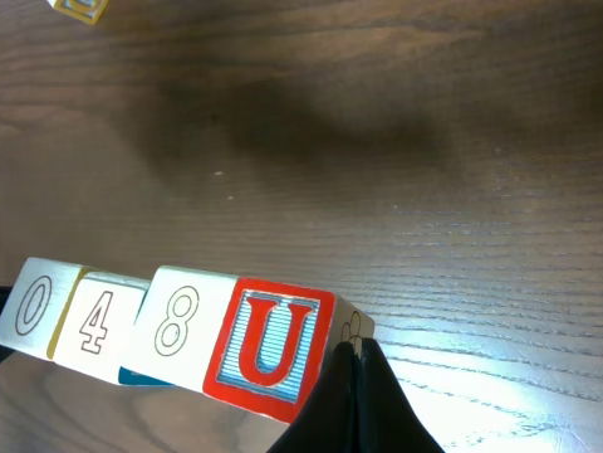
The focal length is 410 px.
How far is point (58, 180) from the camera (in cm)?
32.3
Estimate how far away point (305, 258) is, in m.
0.232
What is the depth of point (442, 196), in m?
0.199
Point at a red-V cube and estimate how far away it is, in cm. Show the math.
Position in the image: (273, 341)
Edges: (254, 410), (295, 287)
Span in pixels = sqrt((295 - 254)**2 + (410 - 287)**2) = 130 px
Real span ~ 2.9 cm
Depth = focal length * real span / span in pixels = 410 * 2.9 / 130 = 9.1 cm
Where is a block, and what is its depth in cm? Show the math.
Position in the image: (28, 329)
Edges: (20, 350), (59, 262)
Span in pixels = sqrt((59 - 20)**2 + (350 - 262)**2) = 96 px
Real span ~ 2.9 cm
Depth = focal length * real span / span in pixels = 410 * 2.9 / 96 = 12.4 cm
